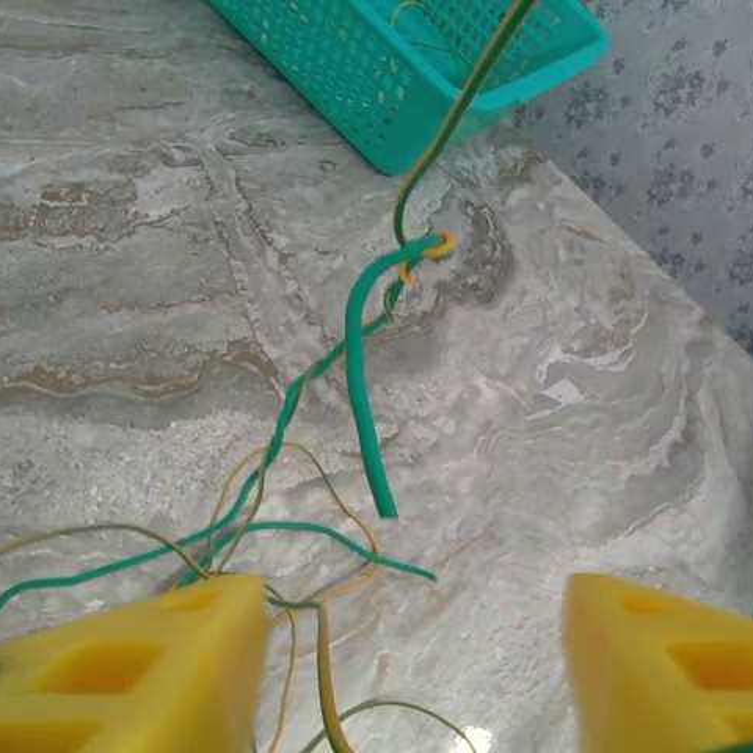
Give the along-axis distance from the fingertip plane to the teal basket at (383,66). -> 0.362 m
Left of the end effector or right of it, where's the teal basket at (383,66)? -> left
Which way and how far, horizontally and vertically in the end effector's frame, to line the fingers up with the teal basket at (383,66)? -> left: 0.020 m / up: 0.082 m
